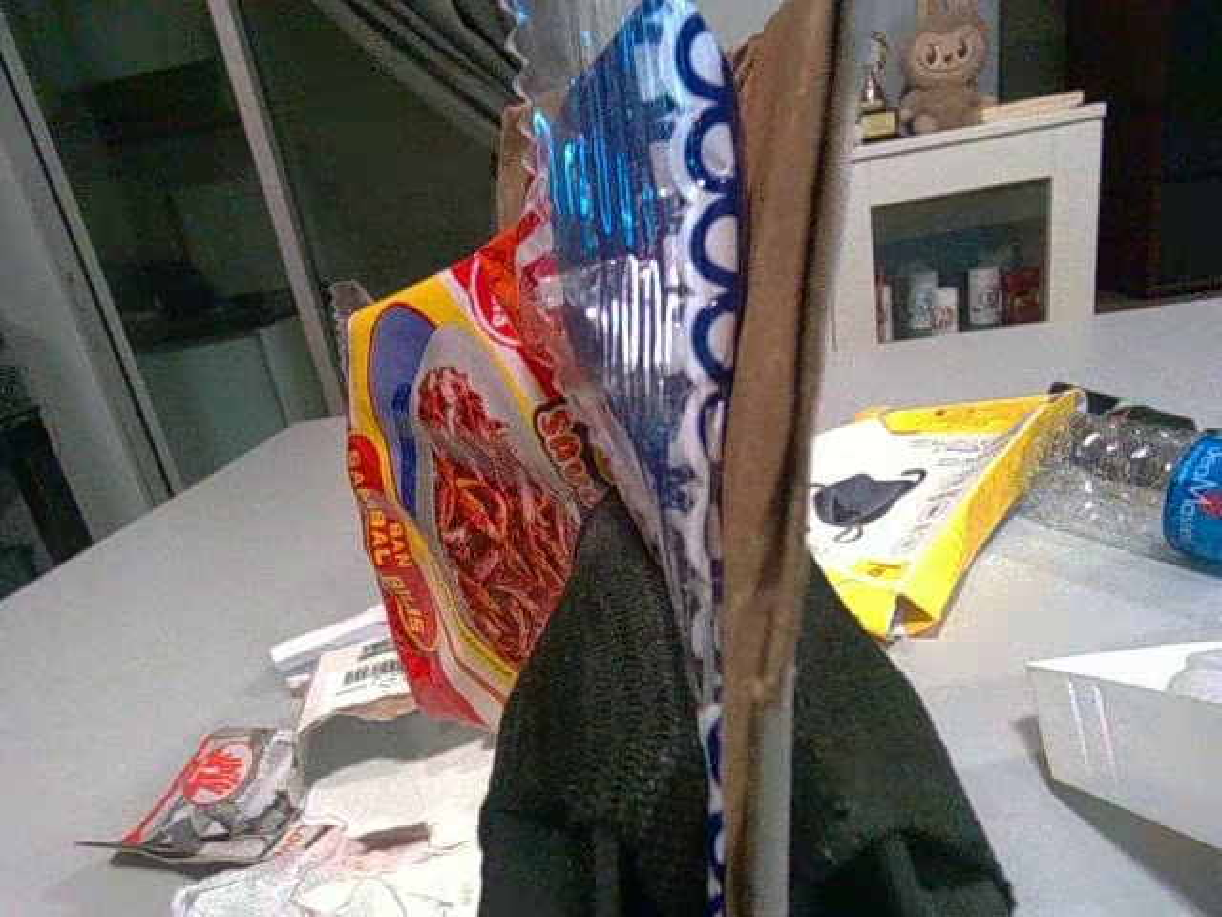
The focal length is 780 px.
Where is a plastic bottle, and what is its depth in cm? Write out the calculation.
Position in the image: (1135, 486)
Edge pixels: (1119, 547), (1141, 423)
Apparent size = √((1141 - 1119)² + (547 - 423)²) = 126 px
True size ≈ 5.7 cm
Distance = focal length × true size / apparent size = 780 × 5.7 / 126 = 35.3 cm
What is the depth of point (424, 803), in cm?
22.8
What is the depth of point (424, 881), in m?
0.198
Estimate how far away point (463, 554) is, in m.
0.151
